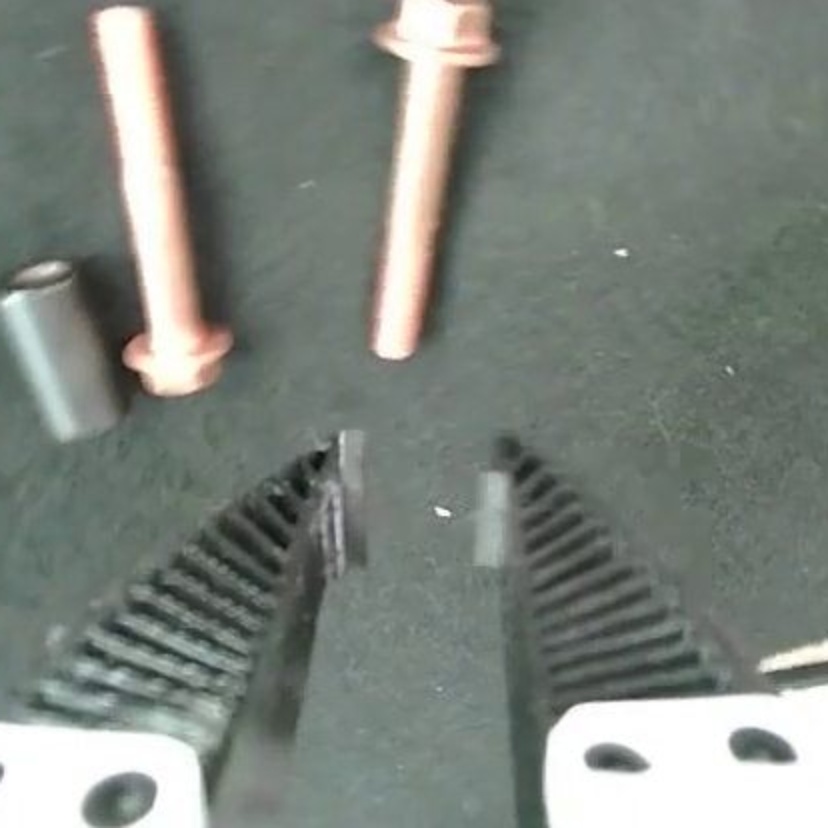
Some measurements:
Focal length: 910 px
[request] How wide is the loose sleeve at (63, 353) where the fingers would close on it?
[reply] 0.7 in.
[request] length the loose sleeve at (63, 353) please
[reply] 1.5 in.
